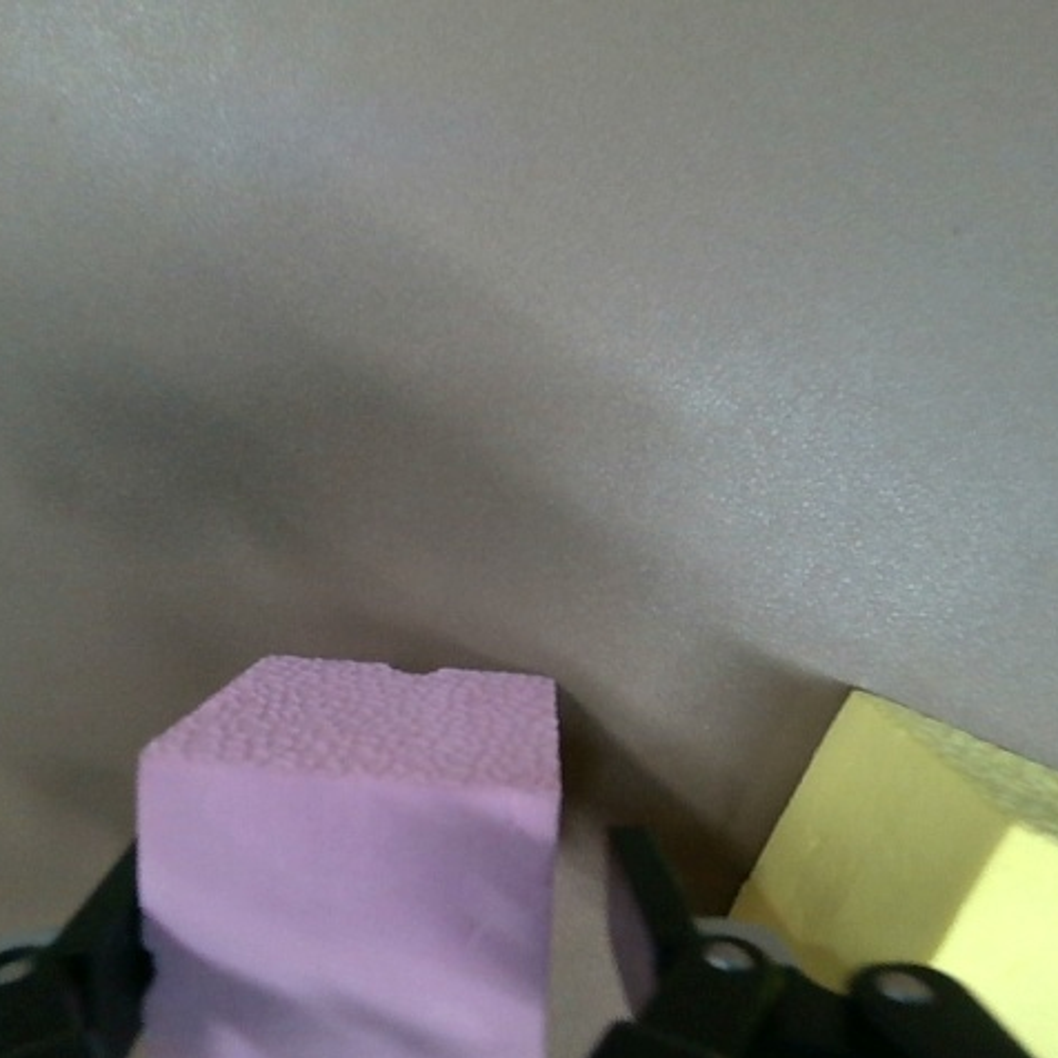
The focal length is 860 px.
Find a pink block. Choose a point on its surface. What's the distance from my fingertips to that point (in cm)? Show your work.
Where the fingertips would meet: at (395, 850), depth ≈ 16.4 cm
Pink block: at (345, 821), depth ≈ 11.3 cm
Ahead = object depth - fingertip depth = 11.3 - 16.4 = -5.1 cm
Right of the fingertips ≈ -0.3 cm
Down from the fingertips ≈ -2.2 cm
Total distance = √(ahead² + right² + down²) = √((-5.1)² + (-0.3)² + (-2.2)²) = 5.6 cm
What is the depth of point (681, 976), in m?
0.10
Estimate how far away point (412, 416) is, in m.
0.17
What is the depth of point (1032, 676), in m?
0.16
